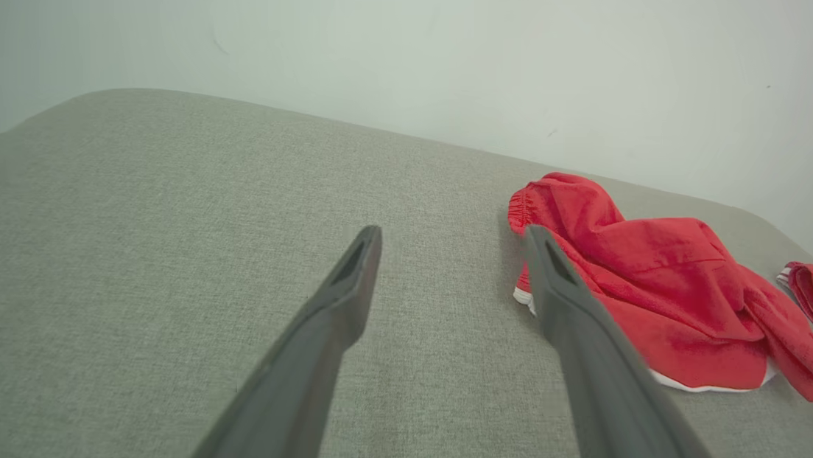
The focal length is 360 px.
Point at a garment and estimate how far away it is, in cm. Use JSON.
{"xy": [709, 321], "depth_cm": 24.7}
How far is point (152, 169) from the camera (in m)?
0.28
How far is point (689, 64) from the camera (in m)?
0.61
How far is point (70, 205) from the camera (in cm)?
23.2
